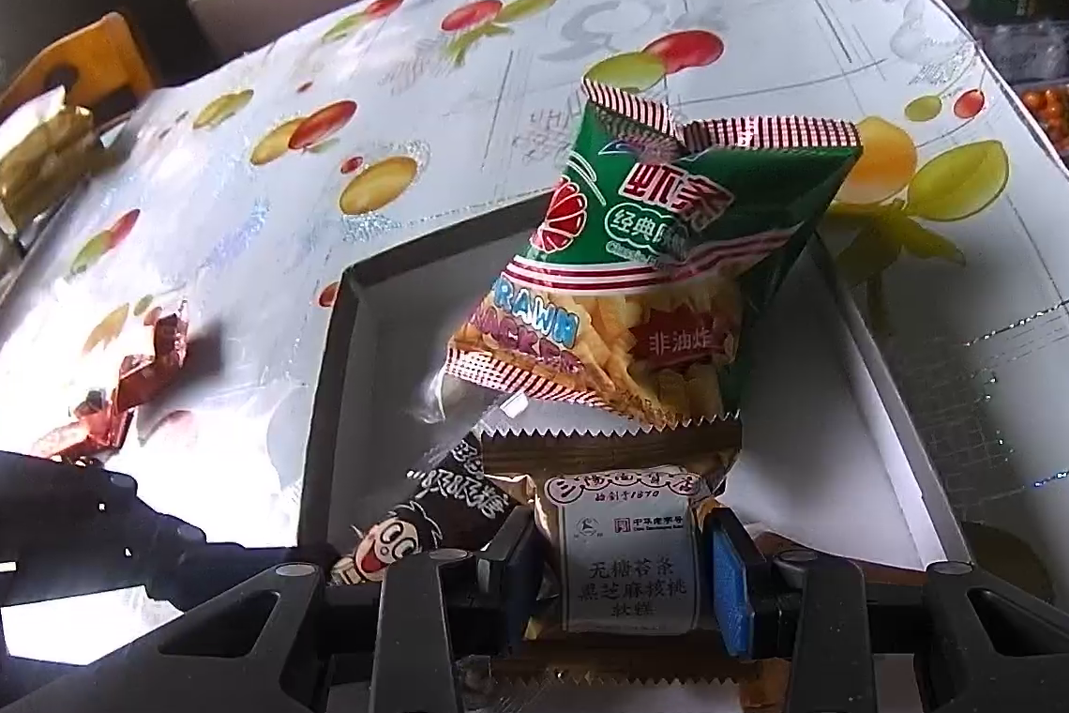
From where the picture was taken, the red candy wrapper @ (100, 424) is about 32.5 centimetres away.
